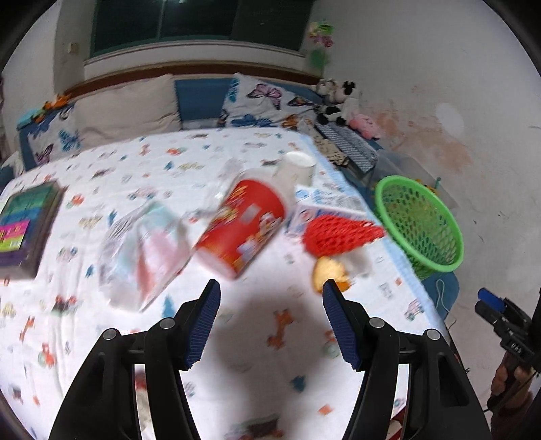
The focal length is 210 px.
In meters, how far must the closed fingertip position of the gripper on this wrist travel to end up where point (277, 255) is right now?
0.147

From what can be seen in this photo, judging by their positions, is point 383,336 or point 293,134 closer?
point 383,336

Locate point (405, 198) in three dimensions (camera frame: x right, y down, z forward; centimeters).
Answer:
(36.9, -8.6, 47.6)

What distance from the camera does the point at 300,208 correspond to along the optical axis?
0.265 m

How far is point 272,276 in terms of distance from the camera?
255mm

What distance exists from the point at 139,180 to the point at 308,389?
0.413m

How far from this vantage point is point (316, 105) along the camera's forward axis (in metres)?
1.192

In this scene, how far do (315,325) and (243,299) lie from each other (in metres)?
0.090

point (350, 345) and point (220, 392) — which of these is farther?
point (220, 392)

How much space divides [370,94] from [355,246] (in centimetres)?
135.8

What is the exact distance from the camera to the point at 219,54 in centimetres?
127.3

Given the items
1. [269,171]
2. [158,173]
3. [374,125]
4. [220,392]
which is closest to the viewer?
[220,392]

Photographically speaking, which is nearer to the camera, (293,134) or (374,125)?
(293,134)

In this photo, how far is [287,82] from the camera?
4.068 feet

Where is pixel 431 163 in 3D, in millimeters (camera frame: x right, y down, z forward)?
(856, -353, 810)

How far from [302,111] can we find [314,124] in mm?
133

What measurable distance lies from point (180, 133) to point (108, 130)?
0.679 metres

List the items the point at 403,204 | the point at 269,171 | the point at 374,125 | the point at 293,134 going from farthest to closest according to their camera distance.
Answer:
the point at 374,125 > the point at 293,134 > the point at 403,204 > the point at 269,171

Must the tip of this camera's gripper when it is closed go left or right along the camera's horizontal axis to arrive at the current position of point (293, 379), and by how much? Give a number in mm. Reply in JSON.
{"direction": "right", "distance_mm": 25}

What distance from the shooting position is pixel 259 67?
3.838 feet

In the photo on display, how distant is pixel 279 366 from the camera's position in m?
0.182

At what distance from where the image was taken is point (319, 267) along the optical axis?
254 millimetres

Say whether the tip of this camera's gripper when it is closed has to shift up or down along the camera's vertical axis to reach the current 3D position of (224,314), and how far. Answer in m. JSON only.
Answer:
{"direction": "down", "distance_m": 0.057}

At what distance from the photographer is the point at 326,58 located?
4.152ft

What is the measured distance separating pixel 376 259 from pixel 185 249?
286 millimetres

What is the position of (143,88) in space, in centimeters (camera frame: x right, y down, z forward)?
(-64.5, -72.3, 73.1)

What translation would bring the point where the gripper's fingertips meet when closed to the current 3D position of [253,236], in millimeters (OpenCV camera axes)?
(-17, -29, 91)
